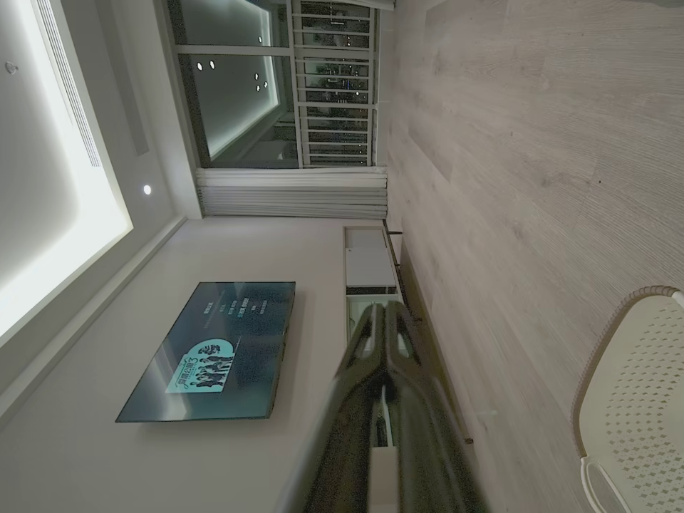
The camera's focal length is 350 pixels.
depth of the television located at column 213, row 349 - 211.5 centimeters
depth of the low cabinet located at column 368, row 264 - 242.5 centimeters
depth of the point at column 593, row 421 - 47.7 centimeters
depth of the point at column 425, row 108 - 214.9 centimeters
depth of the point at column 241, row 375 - 192.9 centimeters
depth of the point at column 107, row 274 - 305.0 centimeters
